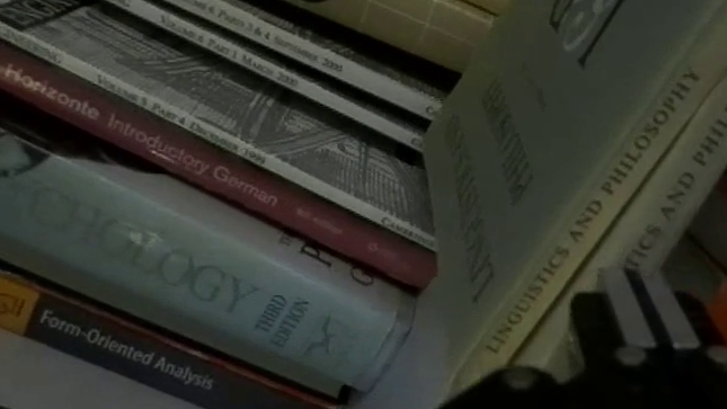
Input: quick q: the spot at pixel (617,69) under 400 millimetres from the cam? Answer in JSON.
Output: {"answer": true}
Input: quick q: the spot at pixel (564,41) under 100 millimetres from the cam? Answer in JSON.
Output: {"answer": false}
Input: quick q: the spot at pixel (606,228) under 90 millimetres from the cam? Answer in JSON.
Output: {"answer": false}
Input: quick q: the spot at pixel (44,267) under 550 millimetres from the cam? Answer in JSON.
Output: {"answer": true}
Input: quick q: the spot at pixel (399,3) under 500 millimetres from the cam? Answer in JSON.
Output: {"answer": true}
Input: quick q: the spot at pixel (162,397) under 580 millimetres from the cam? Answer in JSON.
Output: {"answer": true}
